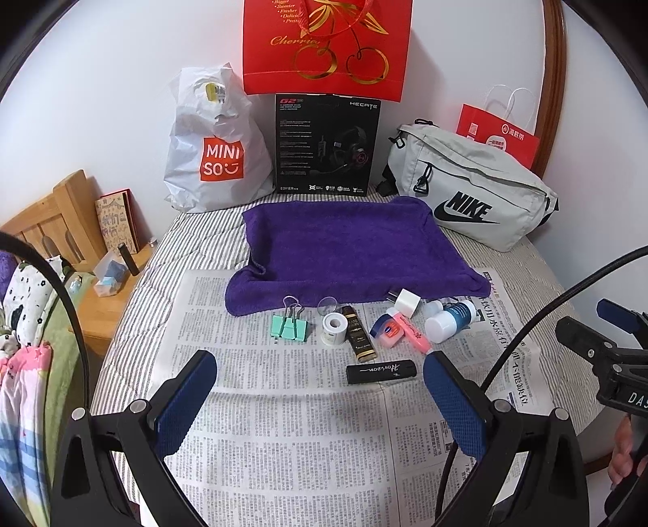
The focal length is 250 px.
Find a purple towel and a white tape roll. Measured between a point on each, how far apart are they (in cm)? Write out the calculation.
Purple towel: at (349, 251), depth ≈ 40.3 cm
White tape roll: at (334, 324), depth ≈ 28.8 cm
Gap in the image plane ≈ 10.5 cm
Depth gap = 40.3 − 28.8 = 11.5 cm
Straight-line distance = √(gap in the image plane² + depth gap²) = √(10.5² + 11.5²) = 15.6 cm
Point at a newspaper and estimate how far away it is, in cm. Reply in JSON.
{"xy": [284, 443], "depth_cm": 20.3}
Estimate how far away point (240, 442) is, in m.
0.200
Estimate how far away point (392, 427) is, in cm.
21.7
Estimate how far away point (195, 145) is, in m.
0.379
